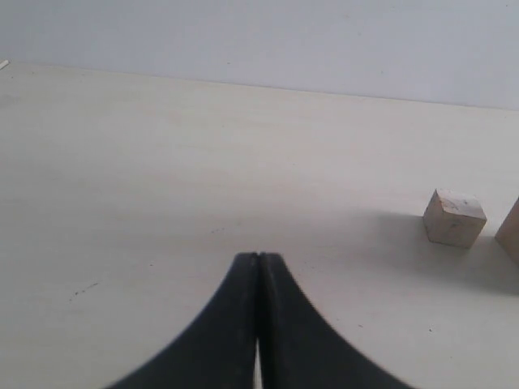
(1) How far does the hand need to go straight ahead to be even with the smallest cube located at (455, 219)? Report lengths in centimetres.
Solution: 24.0 centimetres
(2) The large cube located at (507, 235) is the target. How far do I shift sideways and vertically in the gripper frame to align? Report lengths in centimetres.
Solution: Right 24.4 centimetres and down 12.2 centimetres
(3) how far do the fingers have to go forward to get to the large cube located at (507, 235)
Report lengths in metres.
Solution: 0.252 metres
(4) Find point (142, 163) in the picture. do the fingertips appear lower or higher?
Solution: Lower
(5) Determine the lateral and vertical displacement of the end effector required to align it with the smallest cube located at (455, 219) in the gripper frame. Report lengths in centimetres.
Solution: Right 18.4 centimetres and down 9.9 centimetres
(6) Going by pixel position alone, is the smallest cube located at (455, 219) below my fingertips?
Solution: No
